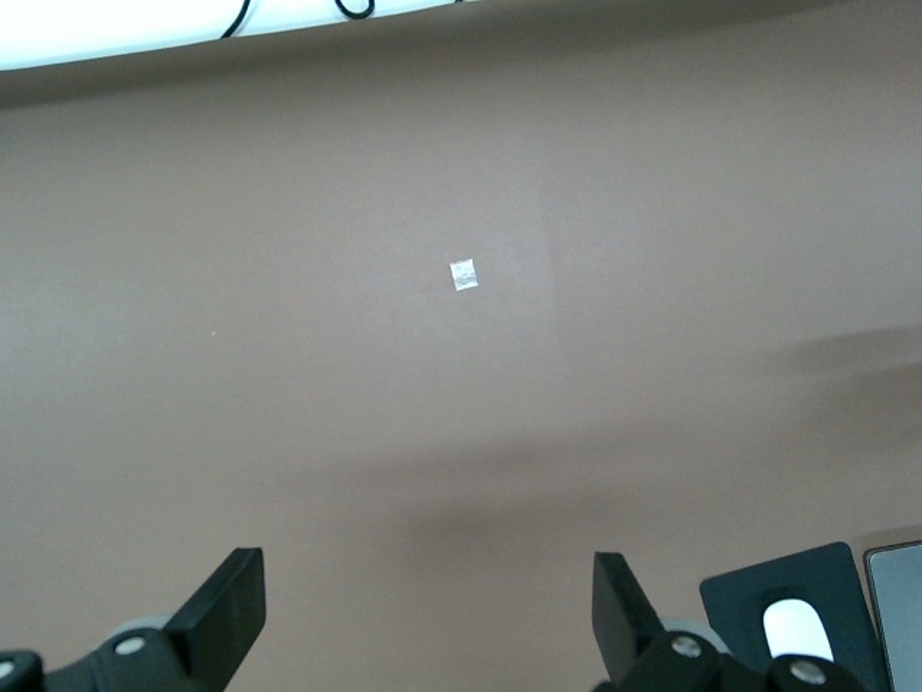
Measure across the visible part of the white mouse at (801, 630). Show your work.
Real span ≈ 5.8 cm
Opposite edges: (766, 639), (822, 625)
Apparent span = √((822 - 766)² + (639 - 625)²) = 58 px
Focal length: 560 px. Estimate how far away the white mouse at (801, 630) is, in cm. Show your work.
Distance from the camera = focal length · real span / apparent span = 560 · 5.8 / 58 = 56.0 cm
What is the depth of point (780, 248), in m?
0.575
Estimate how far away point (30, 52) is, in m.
0.590
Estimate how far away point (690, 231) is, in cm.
57.9
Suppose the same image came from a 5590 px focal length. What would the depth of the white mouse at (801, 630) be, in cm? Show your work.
Distance from the camera = focal length · real span / apparent span = 5590 · 5.8 / 58 = 559.0 cm
